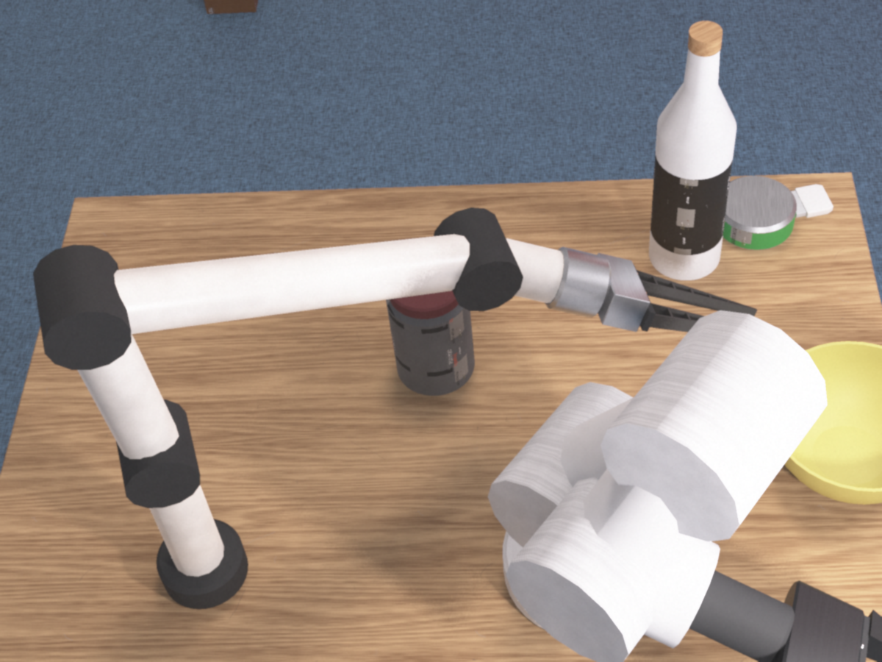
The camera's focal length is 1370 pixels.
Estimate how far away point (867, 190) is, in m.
2.39
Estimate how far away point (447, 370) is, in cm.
135.1
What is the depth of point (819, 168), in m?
2.43
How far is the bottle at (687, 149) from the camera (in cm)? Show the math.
True size ≈ 7.5 cm
Endpoints: (655, 147), (733, 153)
Apparent size = √((733 − 655)² + (153 − 147)²) = 78 px
Depth = focal length × true size / apparent size = 1370 × 7.5 / 78 = 131.7 cm
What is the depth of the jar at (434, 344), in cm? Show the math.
True size ≈ 7.7 cm
Endpoints: (394, 350), (472, 339)
Apparent size = √((472 − 394)² + (350 − 339)²) = 79 px
Depth = focal length × true size / apparent size = 1370 × 7.7 / 79 = 133.5 cm
